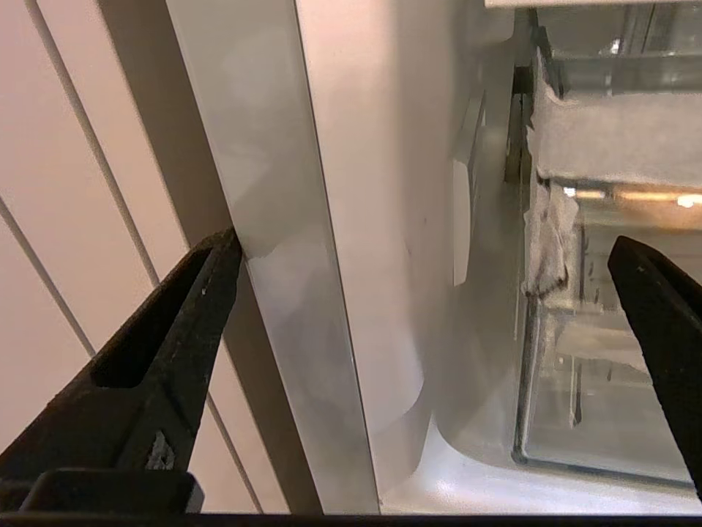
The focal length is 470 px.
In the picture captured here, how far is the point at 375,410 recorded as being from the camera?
0.140m

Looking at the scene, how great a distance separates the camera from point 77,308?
6.94 inches

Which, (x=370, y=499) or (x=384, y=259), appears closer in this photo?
(x=384, y=259)

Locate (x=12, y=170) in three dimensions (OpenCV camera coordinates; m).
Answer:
(-0.101, -0.028, 0.151)

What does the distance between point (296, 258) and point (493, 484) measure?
0.117 meters

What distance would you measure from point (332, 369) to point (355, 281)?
0.032 meters

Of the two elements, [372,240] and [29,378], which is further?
[29,378]

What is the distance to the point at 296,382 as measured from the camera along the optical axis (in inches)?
5.64

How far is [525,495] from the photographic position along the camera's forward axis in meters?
0.166

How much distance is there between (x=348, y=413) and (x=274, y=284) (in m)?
0.048

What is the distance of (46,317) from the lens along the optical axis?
183 mm

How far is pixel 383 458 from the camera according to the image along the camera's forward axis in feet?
0.498

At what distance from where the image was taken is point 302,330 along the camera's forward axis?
0.130m

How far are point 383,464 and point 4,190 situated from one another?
0.148 meters

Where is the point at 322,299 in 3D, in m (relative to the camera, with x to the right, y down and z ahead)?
(-0.007, 0.009, 0.122)

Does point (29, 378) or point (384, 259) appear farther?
point (29, 378)

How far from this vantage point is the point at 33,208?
0.158 m

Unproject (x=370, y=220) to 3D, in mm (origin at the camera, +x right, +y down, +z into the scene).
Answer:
(5, -10, 108)

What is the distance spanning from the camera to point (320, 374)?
0.450 feet

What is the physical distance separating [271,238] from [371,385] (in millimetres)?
51
